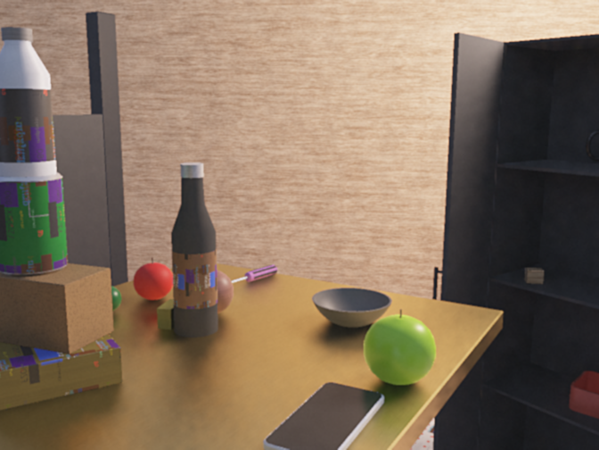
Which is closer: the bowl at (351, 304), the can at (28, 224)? the can
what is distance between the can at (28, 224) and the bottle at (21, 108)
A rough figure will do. 0.12 m
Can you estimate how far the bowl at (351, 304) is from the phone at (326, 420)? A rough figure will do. 0.35 m
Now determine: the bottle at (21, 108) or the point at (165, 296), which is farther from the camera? the point at (165, 296)
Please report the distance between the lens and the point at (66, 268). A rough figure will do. 0.71 m
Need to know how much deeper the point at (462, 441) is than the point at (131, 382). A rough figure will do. 0.99 m
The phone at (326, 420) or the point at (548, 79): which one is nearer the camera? the phone at (326, 420)
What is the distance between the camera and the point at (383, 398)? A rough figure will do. 0.64 m
